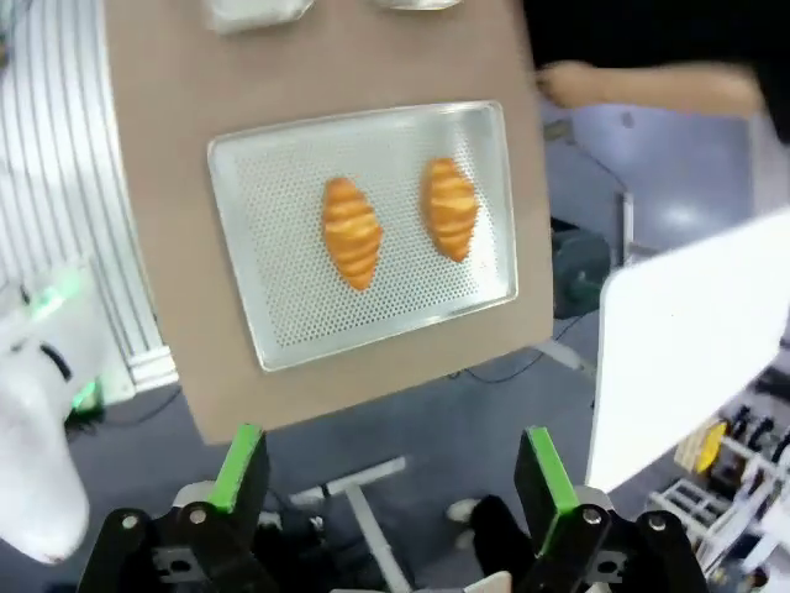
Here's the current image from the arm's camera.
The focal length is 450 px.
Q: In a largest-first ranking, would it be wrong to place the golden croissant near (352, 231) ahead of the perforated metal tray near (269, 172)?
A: Yes
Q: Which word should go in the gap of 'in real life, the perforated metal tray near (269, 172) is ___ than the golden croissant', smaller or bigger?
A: Bigger
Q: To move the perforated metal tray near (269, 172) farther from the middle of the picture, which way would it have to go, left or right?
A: Left
